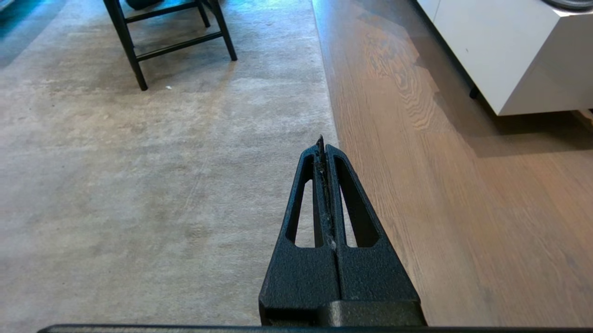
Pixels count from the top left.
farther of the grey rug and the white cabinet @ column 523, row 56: The grey rug
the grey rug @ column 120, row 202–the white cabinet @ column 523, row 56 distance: 46.9 inches
